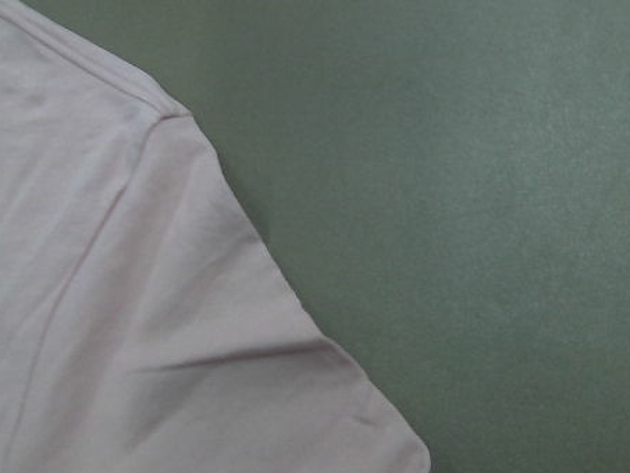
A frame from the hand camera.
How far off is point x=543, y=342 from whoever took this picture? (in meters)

0.203 meters.

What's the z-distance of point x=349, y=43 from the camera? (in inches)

9.8 inches.

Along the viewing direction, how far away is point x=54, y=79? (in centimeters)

25.6 centimeters.

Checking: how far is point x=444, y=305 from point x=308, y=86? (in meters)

0.097 meters.

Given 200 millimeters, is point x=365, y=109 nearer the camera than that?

No.

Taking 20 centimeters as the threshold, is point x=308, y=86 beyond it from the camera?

Yes.

